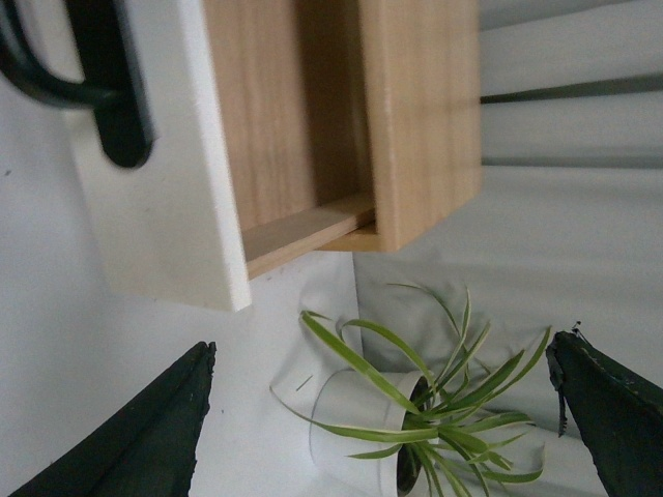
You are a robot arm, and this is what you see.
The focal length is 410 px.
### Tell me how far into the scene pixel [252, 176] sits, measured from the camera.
24.3 cm

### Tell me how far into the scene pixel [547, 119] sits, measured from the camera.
43.0 cm

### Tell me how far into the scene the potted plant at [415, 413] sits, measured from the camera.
48.8 cm

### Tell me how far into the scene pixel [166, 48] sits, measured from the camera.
12.6 cm

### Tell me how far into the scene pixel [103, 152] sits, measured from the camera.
15.2 cm

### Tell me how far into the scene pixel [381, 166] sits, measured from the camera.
22.1 cm

